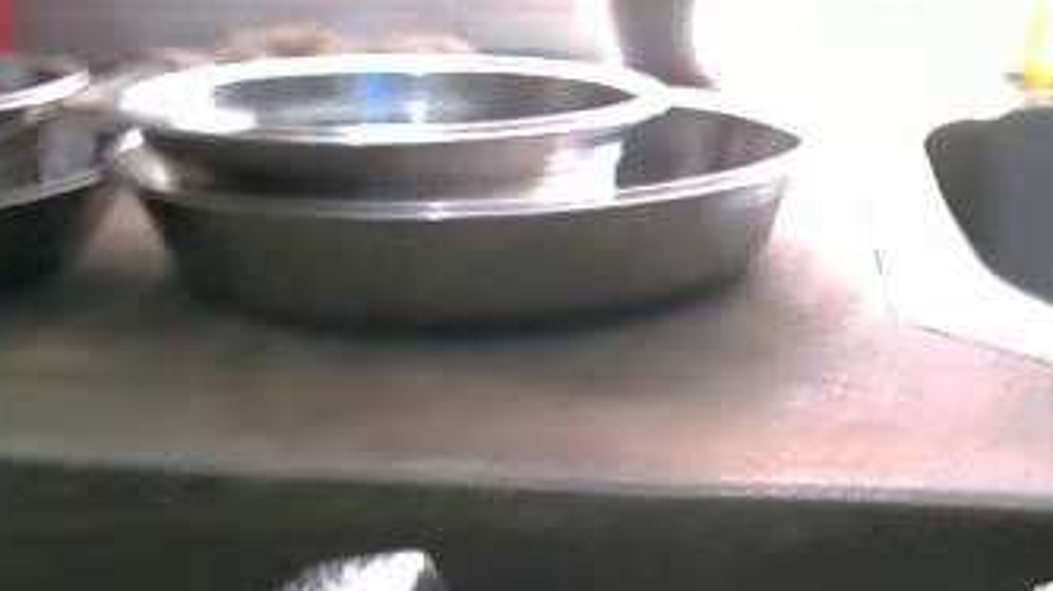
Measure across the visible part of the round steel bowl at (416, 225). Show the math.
Real size ≈ 14.9 cm
Endpoints: (168, 243), (780, 201)
Apparent size = √((780 − 168)² + (243 − 201)²) = 613 px
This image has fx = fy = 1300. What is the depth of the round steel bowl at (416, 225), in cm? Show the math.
Distance = focal length × real size / apparent size = 1300 × 14.9 / 613 = 31.6 cm
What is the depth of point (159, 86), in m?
0.346
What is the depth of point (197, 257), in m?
0.302
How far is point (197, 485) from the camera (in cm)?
23.7
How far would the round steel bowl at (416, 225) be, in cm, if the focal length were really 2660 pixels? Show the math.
Distance = focal length × real size / apparent size = 2660 × 14.9 / 613 = 64.7 cm
